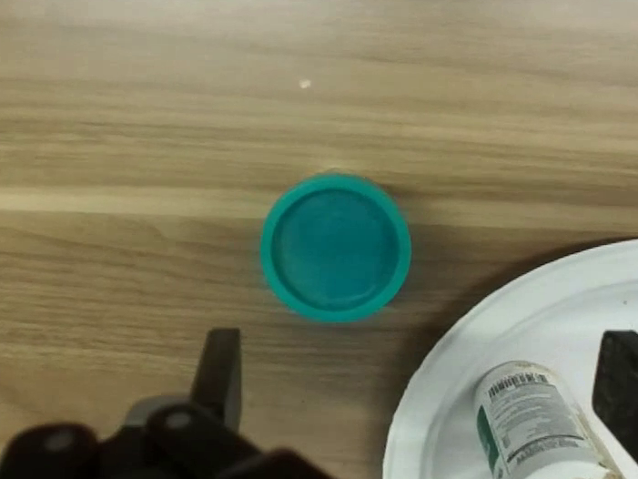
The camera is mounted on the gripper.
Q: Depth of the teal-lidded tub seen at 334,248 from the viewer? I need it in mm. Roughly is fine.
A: ~228 mm
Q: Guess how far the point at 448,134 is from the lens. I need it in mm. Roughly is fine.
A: ~265 mm
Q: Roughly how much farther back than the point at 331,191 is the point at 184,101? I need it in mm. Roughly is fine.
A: ~47 mm
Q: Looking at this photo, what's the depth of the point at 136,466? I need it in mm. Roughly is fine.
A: ~108 mm
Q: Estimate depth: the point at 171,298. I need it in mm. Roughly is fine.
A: ~291 mm
